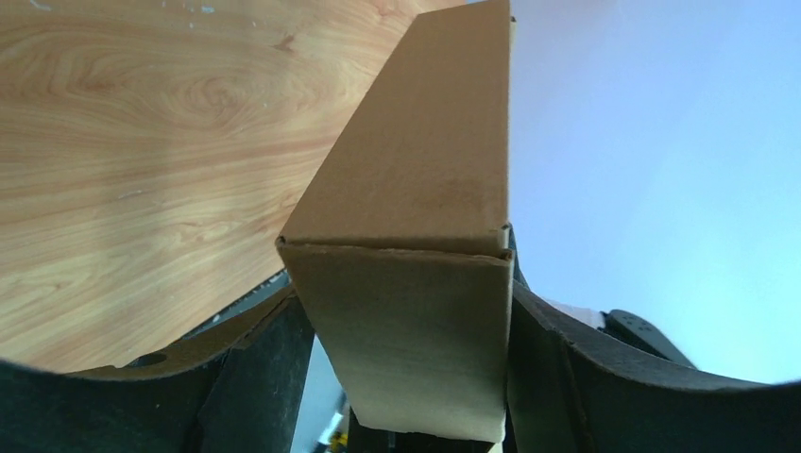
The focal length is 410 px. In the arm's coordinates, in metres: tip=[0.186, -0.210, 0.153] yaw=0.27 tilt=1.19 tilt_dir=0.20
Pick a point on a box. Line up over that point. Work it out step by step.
Box: at (416, 284)
Spot straight below the gripper: (94, 162)
Gap right in the picture ≈ -0.028 m, ignoring height (the point only appears right of the landing spot because of the viewpoint)
Gap up in the picture ≈ 0.052 m, ignoring height (the point only appears below the landing spot because of the viewpoint)
Picture right, in the arm's axes = (cos(yaw), sin(yaw)) = (cos(0.27), sin(0.27)) = (0.964, 0.267)
Picture up, in the arm's axes = (-sin(yaw), cos(yaw)) = (-0.267, 0.964)
Move = gap right × picture right + gap up × picture up = -0.028 × (0.964, 0.267) + 0.052 × (-0.267, 0.964) = (-0.041, 0.043) m
Goal = tip + move = (0.186, -0.210) + (-0.041, 0.043) = (0.145, -0.167) m
Distance to move = √((-0.041)² + 0.043²) = 0.059 m
Lined up before the move (within 0.02 m)? 0.059 ≥ 0.02, so no
